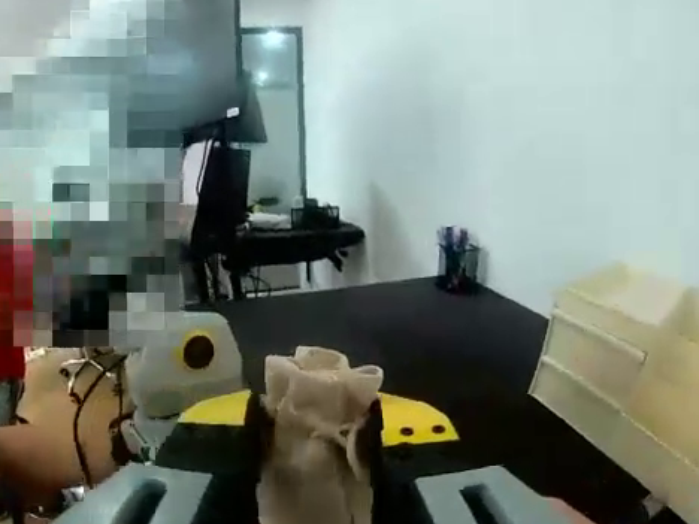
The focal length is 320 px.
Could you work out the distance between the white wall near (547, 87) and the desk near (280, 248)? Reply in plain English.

Taking depth into account, the white wall near (547, 87) and the desk near (280, 248) are 44.0 in apart.

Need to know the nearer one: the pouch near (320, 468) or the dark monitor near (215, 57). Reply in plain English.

Between the pouch near (320, 468) and the dark monitor near (215, 57), the lens is nearest to the pouch.

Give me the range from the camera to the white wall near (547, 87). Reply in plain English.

The range from the camera to the white wall near (547, 87) is 16.8 in.

